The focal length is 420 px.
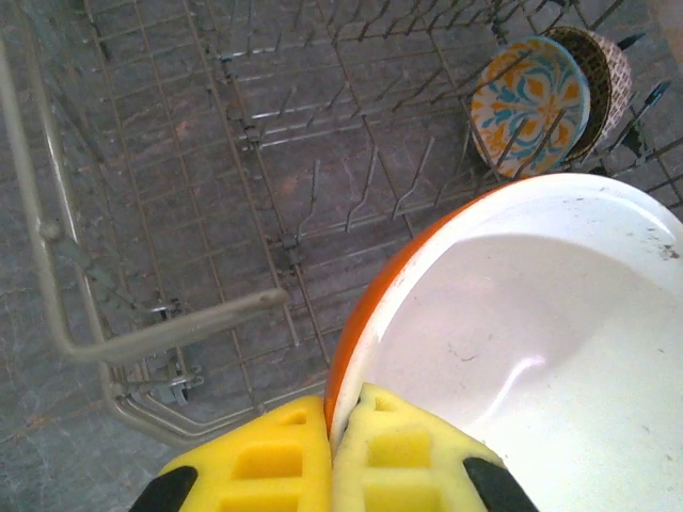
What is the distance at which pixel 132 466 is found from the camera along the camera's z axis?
1.001 ft

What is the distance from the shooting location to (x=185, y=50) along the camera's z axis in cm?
41.4

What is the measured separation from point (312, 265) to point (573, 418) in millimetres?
265

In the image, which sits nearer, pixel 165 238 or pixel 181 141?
pixel 165 238

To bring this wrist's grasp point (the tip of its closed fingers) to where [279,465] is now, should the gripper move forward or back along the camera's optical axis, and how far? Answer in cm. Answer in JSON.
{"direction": "back", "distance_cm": 2.1}

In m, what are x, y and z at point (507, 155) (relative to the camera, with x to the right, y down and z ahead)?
(0.171, -0.102, 0.417)

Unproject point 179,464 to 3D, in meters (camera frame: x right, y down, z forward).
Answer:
(-0.024, 0.031, 0.063)

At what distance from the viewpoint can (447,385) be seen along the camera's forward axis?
13.6 cm

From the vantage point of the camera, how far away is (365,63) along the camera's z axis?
18.00 inches

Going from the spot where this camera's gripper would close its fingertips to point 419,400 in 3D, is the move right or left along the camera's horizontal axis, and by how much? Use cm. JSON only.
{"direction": "right", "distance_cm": 2.5}

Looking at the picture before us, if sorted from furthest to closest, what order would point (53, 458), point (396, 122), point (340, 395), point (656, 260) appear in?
point (396, 122)
point (53, 458)
point (656, 260)
point (340, 395)

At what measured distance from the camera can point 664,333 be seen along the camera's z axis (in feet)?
0.399

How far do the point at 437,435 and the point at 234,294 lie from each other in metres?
0.305

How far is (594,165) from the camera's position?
0.482 m

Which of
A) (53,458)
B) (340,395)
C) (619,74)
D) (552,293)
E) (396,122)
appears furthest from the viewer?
(396,122)

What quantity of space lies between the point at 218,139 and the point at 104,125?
0.329ft

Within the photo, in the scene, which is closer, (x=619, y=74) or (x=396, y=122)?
(x=619, y=74)

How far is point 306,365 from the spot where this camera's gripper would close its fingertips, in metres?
0.266

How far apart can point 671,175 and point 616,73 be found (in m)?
0.247

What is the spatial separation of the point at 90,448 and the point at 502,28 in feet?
2.002

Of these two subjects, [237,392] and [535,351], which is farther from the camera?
[237,392]

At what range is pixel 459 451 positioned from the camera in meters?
0.064

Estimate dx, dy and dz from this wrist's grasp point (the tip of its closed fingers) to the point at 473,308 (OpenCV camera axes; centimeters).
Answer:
(4.3, -1.8, 4.1)

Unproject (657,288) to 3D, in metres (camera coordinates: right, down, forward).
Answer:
(0.091, 0.009, 0.117)

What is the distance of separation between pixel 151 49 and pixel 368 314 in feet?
1.418

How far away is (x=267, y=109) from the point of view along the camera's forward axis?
0.415 meters

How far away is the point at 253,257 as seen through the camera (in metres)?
0.369
